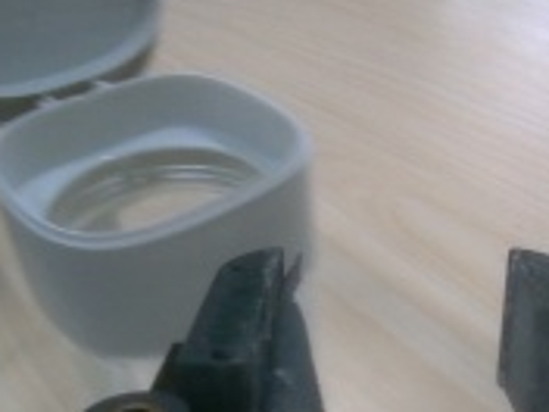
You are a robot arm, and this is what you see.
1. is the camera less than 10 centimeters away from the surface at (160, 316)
no
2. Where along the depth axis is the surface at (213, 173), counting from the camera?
20.4 centimeters
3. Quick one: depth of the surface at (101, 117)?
20.3 centimeters
